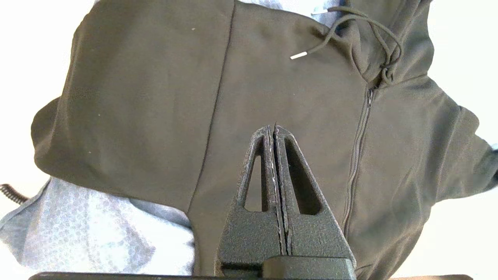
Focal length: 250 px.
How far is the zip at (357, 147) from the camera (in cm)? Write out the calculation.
Actual size ≈ 23.1 cm
Edges: (343, 228), (369, 88)
Size in pixels = √((369 - 343)² + (228 - 88)²) = 142 px
Depth = focal length × actual size / size in pixels = 250 × 23.1 / 142 = 40.7 cm
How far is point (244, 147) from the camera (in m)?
0.295
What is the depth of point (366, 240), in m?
0.453
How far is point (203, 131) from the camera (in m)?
0.267
